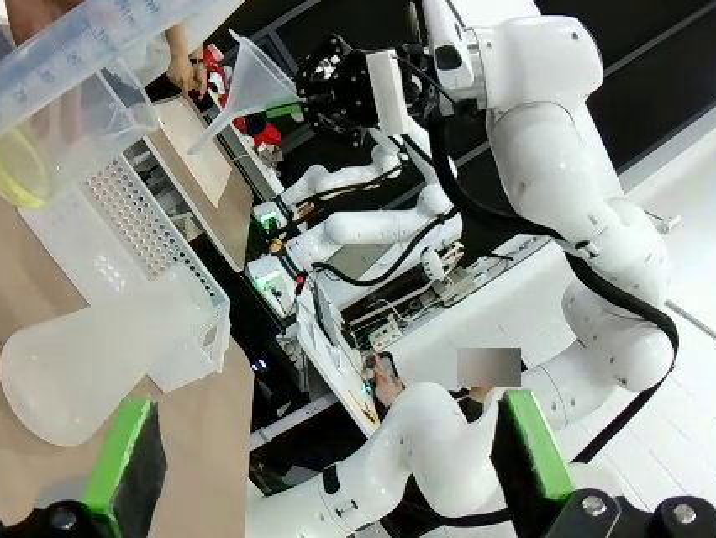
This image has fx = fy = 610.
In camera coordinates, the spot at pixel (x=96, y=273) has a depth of 60 centimeters.
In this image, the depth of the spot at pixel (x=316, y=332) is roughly 227 centimeters.
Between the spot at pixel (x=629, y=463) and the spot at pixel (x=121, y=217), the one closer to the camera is the spot at pixel (x=121, y=217).
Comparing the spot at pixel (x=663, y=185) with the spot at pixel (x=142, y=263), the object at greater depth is the spot at pixel (x=663, y=185).
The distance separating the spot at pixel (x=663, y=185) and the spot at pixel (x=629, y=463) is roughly 279 centimeters.
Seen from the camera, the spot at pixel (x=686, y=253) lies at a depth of 376 centimeters.
